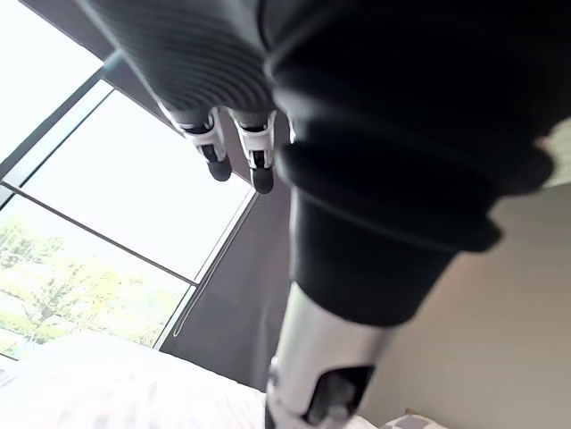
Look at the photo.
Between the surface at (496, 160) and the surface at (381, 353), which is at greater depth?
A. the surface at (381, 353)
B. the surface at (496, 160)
A
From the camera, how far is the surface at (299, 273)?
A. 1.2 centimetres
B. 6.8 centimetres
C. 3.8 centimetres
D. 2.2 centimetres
B
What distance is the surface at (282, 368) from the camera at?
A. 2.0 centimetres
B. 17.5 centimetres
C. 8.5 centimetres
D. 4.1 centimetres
C
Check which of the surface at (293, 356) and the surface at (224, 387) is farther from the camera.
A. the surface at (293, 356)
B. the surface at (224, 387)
B
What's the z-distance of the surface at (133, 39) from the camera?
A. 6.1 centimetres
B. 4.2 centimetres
A
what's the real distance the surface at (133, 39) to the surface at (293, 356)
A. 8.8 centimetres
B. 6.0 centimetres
A
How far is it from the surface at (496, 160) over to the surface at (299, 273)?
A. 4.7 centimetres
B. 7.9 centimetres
A
